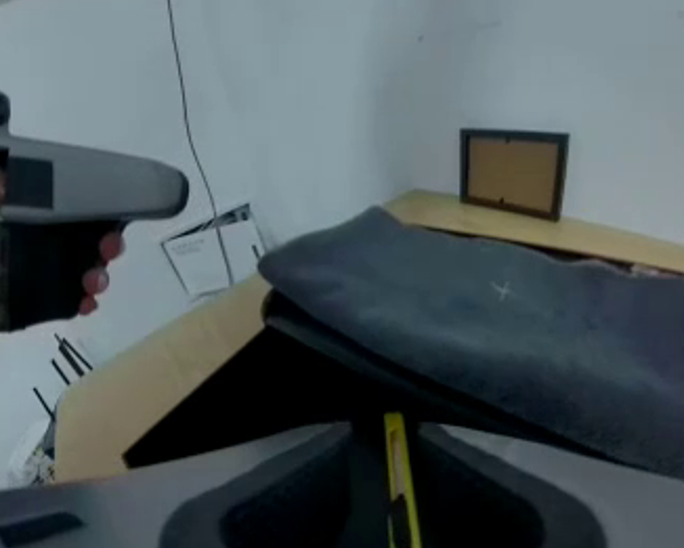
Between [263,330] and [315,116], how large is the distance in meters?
0.61

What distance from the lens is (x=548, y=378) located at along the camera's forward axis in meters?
0.10

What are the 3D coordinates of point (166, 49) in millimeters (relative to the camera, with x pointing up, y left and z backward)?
(598, 489, -706)

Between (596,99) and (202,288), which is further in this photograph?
(202,288)

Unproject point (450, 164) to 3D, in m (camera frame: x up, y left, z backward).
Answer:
(0.171, -0.165, -0.457)

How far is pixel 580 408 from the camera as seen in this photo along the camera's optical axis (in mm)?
90

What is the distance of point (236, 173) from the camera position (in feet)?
3.05

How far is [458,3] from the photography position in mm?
314

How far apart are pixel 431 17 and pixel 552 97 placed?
8.09 inches

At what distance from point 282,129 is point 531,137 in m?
0.67

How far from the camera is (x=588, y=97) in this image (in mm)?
255

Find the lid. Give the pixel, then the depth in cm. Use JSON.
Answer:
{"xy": [527, 320], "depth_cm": 13.1}

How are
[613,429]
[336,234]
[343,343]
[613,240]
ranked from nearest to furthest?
[613,429] < [343,343] < [336,234] < [613,240]

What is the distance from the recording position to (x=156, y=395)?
26.5 cm

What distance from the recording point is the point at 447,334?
0.449 ft

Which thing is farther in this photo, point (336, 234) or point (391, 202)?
point (391, 202)

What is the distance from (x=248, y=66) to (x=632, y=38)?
911 mm

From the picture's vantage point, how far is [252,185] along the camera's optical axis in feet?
3.17
